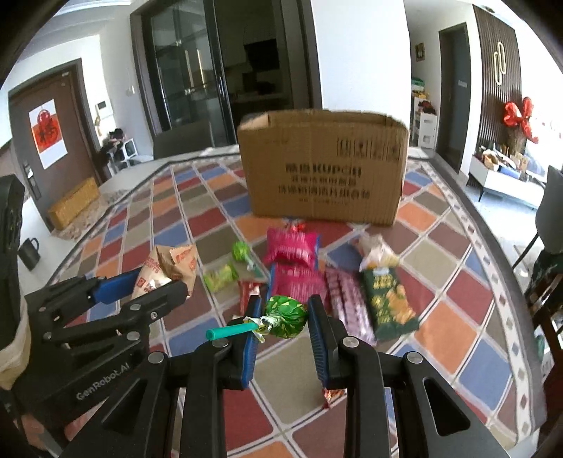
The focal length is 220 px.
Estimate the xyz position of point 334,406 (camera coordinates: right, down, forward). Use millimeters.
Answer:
(43, 140, 145)

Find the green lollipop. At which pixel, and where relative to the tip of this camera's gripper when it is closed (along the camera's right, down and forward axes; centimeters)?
(286, 317), offset (0.0, 0.0, -2.7)

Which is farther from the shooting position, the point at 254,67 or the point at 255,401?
the point at 254,67

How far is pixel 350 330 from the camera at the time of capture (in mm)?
181

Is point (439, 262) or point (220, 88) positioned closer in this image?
point (439, 262)

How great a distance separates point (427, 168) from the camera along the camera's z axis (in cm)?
47.2

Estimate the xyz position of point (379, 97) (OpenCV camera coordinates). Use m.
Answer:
(0.603, -0.930, 1.061)

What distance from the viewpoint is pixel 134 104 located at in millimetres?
1368

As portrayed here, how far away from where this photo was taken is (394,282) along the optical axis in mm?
222

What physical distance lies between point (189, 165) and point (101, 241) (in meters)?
0.40

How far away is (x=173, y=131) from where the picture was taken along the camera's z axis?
2.876 ft

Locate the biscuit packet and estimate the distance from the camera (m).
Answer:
[169,268], 0.131 m

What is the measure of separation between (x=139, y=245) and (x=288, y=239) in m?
0.29

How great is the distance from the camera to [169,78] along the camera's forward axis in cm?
129.5

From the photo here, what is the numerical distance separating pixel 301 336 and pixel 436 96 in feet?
12.66

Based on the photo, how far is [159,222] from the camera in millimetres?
402

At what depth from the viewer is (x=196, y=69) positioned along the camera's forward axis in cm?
124.3

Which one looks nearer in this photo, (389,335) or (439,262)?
(389,335)

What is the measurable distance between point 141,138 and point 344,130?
2222 millimetres
